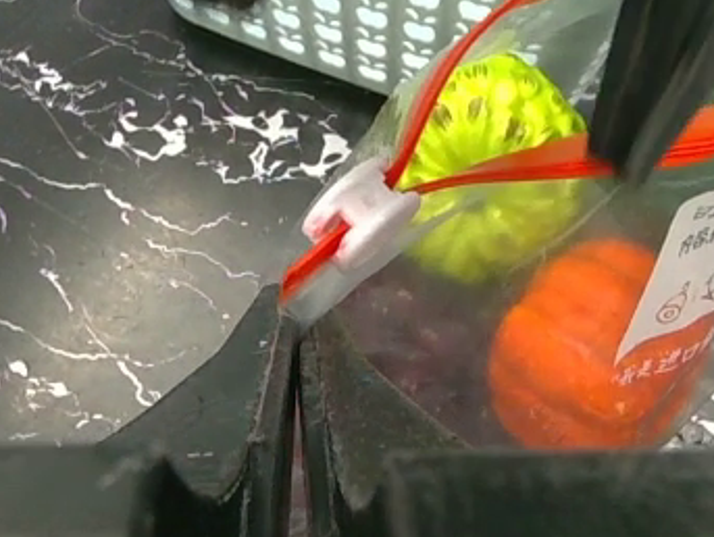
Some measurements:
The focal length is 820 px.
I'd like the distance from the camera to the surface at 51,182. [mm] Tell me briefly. 400 millimeters or so.
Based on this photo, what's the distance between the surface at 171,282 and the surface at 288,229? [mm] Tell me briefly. Close to 60 millimeters.
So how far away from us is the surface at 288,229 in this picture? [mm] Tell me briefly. Approximately 392 millimeters.
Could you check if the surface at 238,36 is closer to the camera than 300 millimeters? No.
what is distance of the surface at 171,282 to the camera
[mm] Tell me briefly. Maybe 380 millimeters.
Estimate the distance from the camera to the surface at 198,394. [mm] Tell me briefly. 97 millimeters, roughly.
